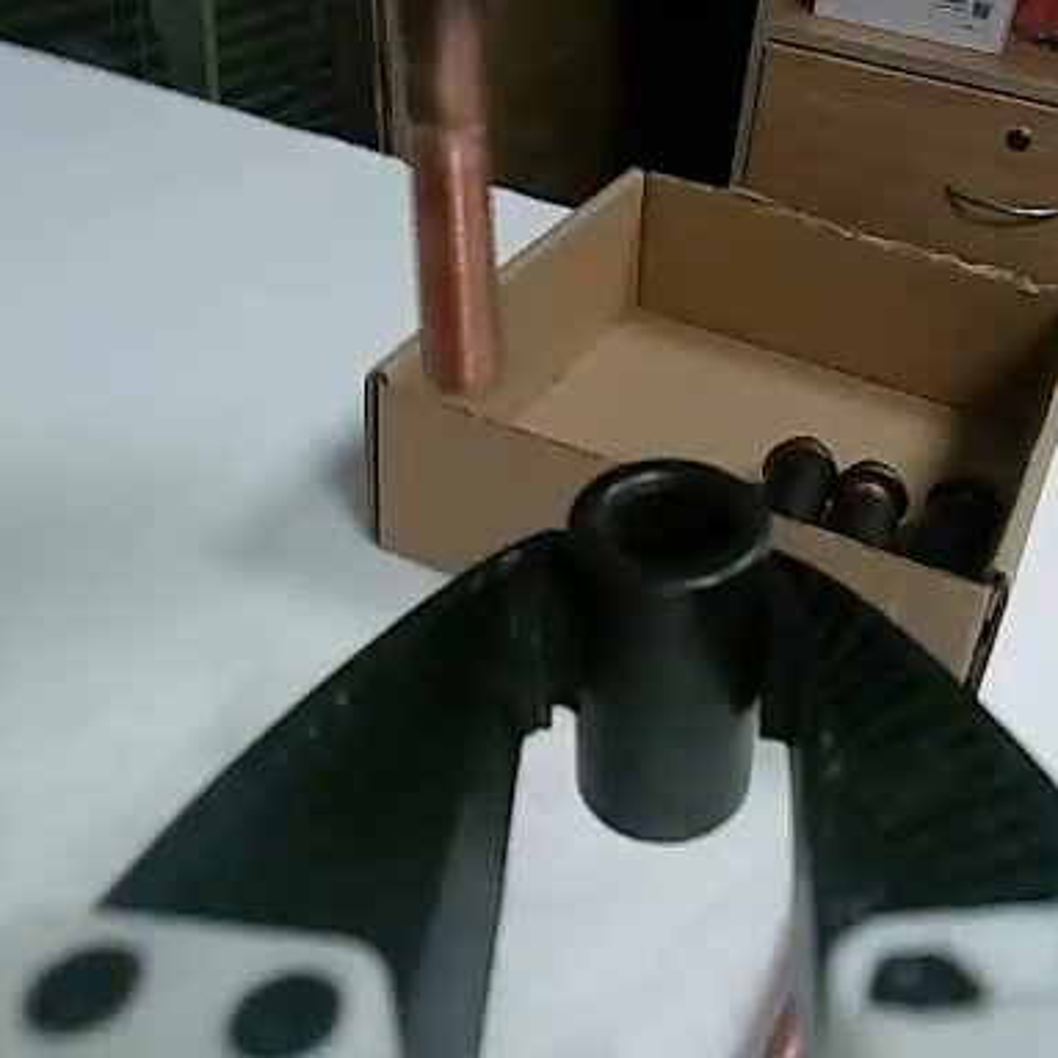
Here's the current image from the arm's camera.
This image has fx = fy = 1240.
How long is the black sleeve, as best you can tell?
Probably 44 millimeters.
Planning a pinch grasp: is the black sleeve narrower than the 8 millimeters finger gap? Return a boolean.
False
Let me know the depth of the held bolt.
About 147 millimeters.
